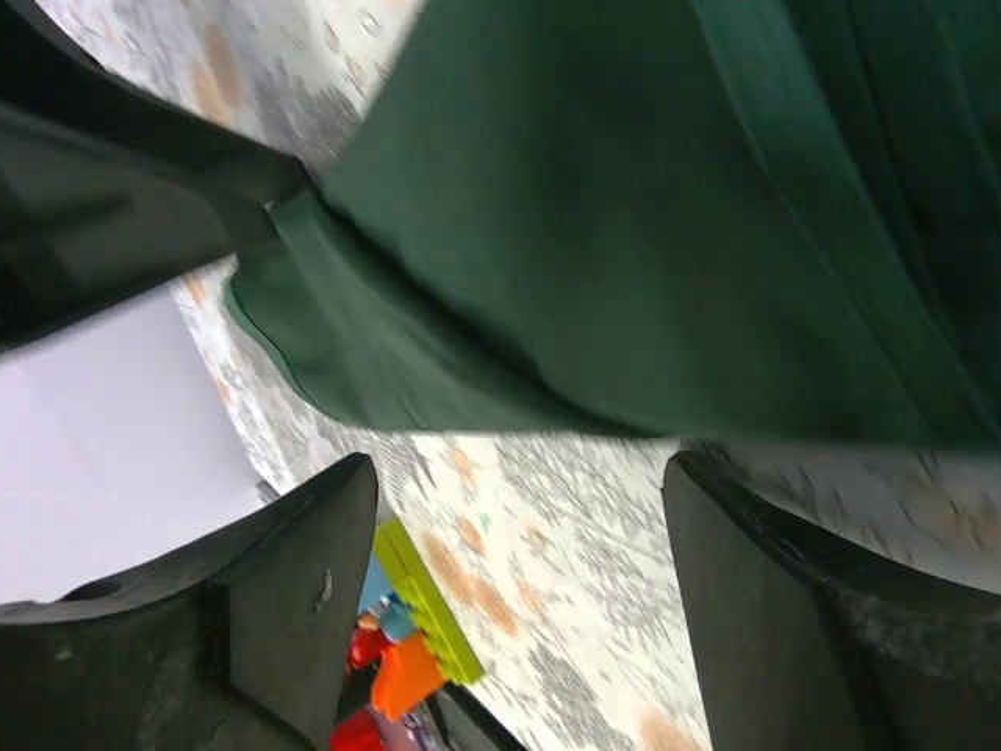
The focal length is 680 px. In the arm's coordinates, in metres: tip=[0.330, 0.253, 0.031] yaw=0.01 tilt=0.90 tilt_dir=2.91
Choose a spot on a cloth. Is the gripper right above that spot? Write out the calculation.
Cloth: at (704, 218)
Going straight down, the gripper lands at: (563, 440)
Gap right in the image ≈ 0.022 m
Gap up in the image ≈ 0.060 m
Image right, in the arm's axes = (cos(yaw), sin(yaw)) = (cos(0.01), sin(0.01)) = (1.000, 0.010)
Image up, in the arm's axes = (-sin(yaw), cos(yaw)) = (-0.010, 1.000)
Move = gap right × image right + gap up × image up = 0.022 × (1.000, 0.010) + 0.060 × (-0.010, 1.000) = (0.021, 0.060) m
Target = tip + move = (0.330, 0.253) + (0.021, 0.060) = (0.351, 0.313) m
Length of the move = √(0.021² + 0.060²) = 0.064 m
Lined up (within 0.02 m)? 0.064 ≥ 0.02, so no
